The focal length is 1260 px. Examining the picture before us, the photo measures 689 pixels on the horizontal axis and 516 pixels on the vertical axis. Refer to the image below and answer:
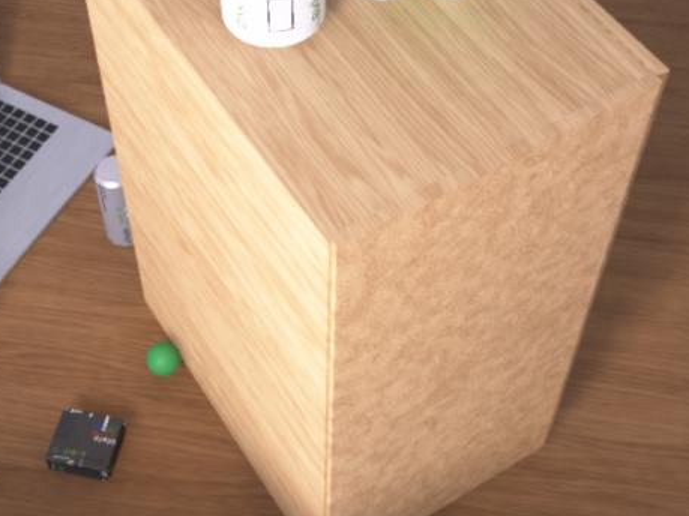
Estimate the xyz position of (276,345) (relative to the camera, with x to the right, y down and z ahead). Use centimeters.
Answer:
(-6.2, 8.1, 115.4)

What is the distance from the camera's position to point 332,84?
99.2 centimetres

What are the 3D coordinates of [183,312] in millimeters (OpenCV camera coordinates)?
(-186, 63, 1451)

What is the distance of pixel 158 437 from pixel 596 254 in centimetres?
61.2

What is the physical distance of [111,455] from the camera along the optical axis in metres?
1.473

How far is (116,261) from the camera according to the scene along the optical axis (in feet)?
5.468

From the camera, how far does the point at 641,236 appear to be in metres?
1.709

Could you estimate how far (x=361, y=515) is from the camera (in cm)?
133.9

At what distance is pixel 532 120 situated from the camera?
3.195 ft

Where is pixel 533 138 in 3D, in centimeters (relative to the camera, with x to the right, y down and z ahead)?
(14.5, -9.1, 96.3)

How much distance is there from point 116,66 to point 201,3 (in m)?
0.200

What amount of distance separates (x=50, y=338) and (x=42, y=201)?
214 mm

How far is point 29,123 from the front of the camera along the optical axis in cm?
178.6

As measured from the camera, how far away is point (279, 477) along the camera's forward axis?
139.6 centimetres

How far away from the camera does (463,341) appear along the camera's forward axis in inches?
45.46
